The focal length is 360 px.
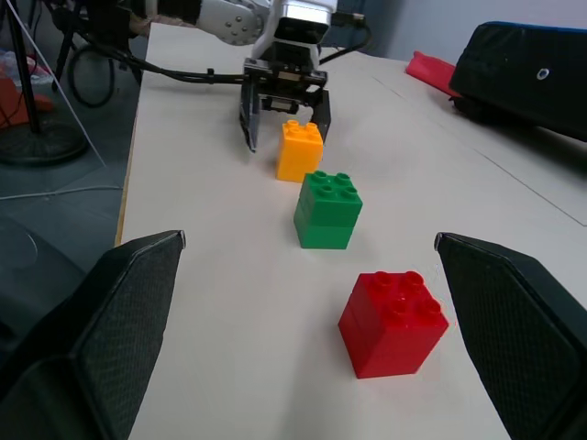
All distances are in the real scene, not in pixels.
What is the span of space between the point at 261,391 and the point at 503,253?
0.118 meters

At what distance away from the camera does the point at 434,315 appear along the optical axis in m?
0.153

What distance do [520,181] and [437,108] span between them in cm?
21.6

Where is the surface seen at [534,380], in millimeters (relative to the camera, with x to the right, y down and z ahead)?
(43, 28, 63)

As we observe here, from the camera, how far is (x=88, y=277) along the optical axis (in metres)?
0.067

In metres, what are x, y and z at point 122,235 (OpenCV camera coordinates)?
(-0.098, 0.010, 0.214)

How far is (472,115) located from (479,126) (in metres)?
0.026

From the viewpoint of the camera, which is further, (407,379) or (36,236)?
(36,236)

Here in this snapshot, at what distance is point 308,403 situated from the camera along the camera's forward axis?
0.154 m

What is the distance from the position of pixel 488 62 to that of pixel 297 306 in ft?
1.610

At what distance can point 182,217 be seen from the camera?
23.4 cm

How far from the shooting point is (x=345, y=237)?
232mm

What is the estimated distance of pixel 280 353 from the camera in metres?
0.171

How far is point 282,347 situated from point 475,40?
54.1 cm

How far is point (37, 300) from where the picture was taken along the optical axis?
314 mm

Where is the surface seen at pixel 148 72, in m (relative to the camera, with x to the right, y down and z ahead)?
(-0.167, -0.173, 0.428)

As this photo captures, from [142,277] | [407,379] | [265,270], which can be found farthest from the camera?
[265,270]

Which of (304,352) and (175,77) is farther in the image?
(175,77)

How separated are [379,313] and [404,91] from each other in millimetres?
548

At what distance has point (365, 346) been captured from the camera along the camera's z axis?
159 mm

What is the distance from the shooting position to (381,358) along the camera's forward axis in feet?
0.516

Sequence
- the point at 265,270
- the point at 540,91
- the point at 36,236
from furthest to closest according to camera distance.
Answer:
the point at 540,91 > the point at 36,236 > the point at 265,270

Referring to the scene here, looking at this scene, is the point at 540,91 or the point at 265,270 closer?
the point at 265,270
